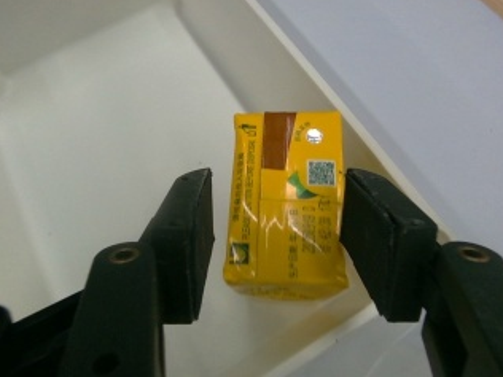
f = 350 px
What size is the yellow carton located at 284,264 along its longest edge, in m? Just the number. 0.064
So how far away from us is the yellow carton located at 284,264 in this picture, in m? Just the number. 0.108
